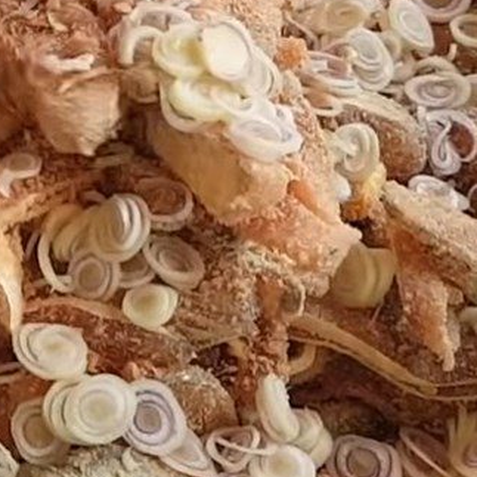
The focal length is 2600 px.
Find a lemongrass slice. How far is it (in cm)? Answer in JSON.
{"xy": [90, 409], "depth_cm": 33.9}
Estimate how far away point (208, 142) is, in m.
0.336
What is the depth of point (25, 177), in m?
0.343
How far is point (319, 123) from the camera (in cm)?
35.7
